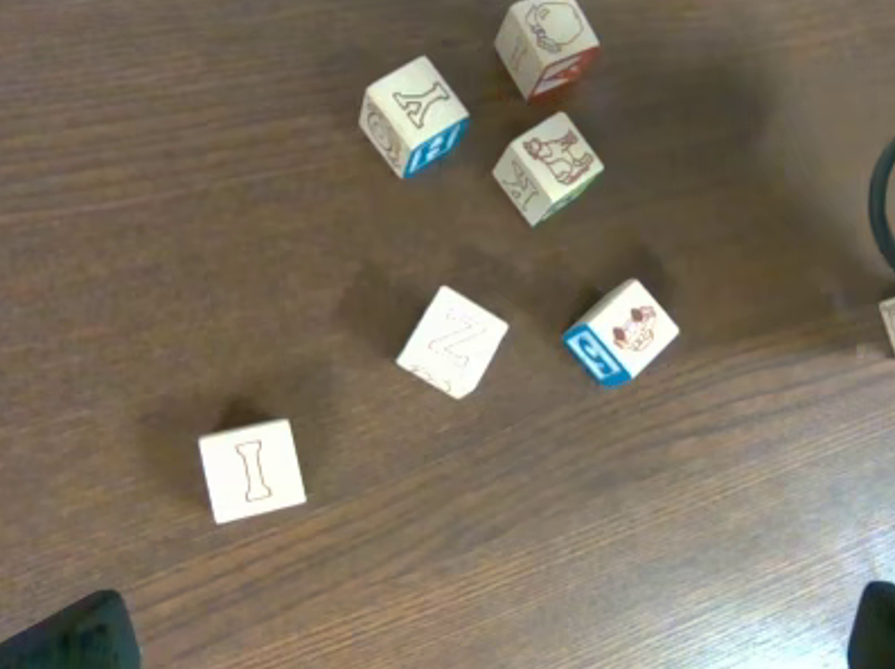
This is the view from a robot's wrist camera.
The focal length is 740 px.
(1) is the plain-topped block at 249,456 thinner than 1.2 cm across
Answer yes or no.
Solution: No
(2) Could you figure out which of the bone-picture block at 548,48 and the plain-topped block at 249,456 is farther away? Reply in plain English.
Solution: My answer is the bone-picture block.
